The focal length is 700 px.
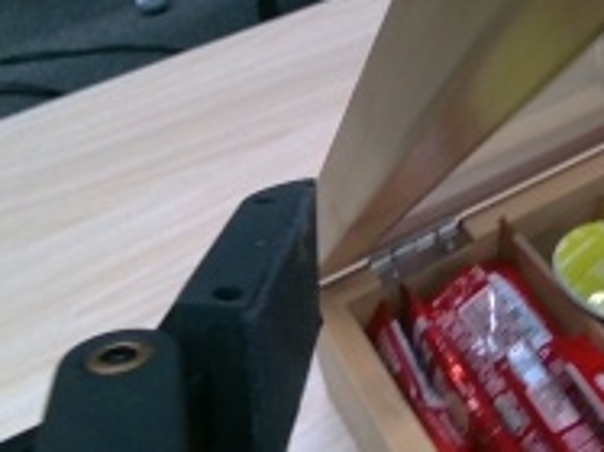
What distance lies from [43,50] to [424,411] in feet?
5.493

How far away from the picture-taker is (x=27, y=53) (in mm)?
1704

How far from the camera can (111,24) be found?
1.740 meters

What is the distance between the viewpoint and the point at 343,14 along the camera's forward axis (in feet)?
1.644

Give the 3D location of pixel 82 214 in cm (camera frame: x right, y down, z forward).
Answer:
(-11.7, -0.7, 40.7)

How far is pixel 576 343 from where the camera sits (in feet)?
0.726

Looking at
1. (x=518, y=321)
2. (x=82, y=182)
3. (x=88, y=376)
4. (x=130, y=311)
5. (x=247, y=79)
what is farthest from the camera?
(x=247, y=79)

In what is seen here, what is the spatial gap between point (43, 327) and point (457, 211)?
214 millimetres

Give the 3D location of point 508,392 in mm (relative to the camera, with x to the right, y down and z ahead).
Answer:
(66, 53, 219)

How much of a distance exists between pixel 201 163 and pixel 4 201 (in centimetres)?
11.0

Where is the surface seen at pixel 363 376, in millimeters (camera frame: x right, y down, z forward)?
(20, 48, 227)

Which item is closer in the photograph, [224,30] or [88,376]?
[88,376]

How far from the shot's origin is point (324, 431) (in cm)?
29.7

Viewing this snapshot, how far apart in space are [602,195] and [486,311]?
0.079 metres

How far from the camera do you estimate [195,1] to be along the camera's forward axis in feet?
5.758

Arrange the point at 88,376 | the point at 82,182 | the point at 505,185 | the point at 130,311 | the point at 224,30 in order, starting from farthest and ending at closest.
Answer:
the point at 224,30, the point at 82,182, the point at 130,311, the point at 505,185, the point at 88,376

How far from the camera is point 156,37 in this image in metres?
1.678

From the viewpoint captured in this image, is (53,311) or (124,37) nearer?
(53,311)

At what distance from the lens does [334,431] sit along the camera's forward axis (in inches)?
11.66

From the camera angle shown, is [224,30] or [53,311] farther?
[224,30]

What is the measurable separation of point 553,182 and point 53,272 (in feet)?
0.839

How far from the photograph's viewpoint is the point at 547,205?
259 mm

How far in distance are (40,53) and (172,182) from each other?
143.1 centimetres
